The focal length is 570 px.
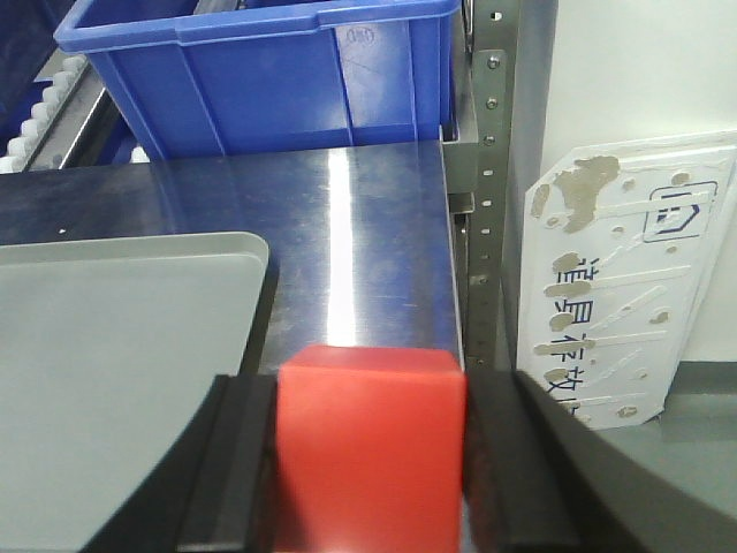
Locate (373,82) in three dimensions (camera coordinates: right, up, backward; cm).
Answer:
(0.5, 16.4, -53.8)

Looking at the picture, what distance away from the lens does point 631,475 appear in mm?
77

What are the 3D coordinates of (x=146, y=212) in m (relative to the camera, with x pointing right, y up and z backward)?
(-0.205, 0.041, -0.533)

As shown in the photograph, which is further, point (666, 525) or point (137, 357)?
point (137, 357)

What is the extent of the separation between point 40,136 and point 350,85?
413mm

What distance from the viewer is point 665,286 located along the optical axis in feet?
3.18

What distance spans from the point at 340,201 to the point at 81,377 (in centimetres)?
24.6

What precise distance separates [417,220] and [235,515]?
41.3cm

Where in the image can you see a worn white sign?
(616, 277)

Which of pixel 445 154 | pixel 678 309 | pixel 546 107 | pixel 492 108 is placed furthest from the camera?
pixel 678 309

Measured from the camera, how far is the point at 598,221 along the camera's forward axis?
875mm

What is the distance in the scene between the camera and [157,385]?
0.38 m

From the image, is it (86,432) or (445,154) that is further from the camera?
(445,154)

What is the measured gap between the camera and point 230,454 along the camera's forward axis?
0.291 ft

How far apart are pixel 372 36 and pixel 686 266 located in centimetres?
71.0

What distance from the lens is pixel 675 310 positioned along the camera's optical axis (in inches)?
39.66

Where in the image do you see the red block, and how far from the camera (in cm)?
(372, 442), 9.9 cm

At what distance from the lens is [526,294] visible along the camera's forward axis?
965 millimetres

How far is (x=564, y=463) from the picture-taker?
3.27 inches
